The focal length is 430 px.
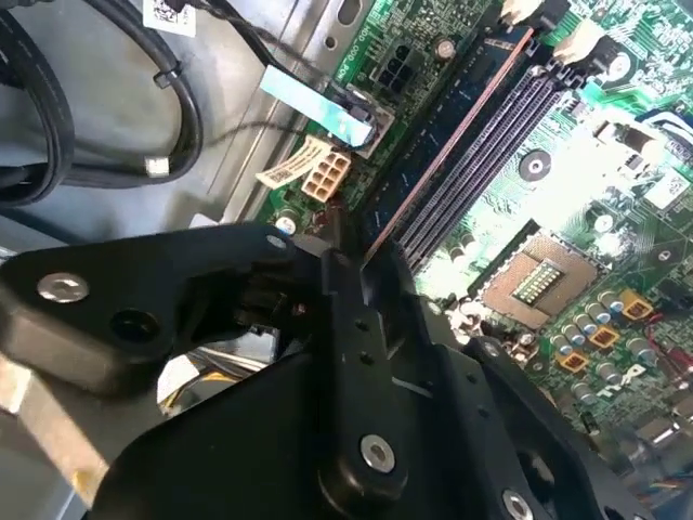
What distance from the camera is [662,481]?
20.7 cm

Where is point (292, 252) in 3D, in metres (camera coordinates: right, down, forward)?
(-0.013, -0.002, 0.110)

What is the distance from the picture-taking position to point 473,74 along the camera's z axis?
124 mm

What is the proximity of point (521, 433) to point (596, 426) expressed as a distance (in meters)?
0.169

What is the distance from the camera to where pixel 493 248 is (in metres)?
0.176

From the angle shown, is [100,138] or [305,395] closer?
[305,395]

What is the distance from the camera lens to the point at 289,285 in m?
0.106

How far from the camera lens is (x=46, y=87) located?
131 mm

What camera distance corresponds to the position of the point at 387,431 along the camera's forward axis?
2.65 inches

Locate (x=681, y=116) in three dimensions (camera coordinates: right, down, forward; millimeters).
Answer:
(118, -50, 148)

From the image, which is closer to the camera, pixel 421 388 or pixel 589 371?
pixel 421 388

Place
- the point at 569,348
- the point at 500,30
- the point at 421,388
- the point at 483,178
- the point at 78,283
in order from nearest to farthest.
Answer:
the point at 78,283
the point at 421,388
the point at 500,30
the point at 483,178
the point at 569,348

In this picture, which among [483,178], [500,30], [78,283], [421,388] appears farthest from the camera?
[483,178]

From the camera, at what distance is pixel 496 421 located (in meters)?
0.080

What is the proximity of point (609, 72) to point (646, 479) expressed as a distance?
19.7 cm

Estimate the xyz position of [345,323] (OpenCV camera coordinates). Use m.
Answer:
(0.000, 0.013, 0.090)

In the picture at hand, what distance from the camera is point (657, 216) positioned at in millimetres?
169

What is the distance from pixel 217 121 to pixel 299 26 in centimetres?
4.6

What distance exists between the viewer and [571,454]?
85 millimetres

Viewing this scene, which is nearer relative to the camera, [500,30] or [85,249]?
[85,249]

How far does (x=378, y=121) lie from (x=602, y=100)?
0.079m

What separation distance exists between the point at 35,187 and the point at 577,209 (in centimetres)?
20.2

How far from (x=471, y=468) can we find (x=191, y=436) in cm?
4.3
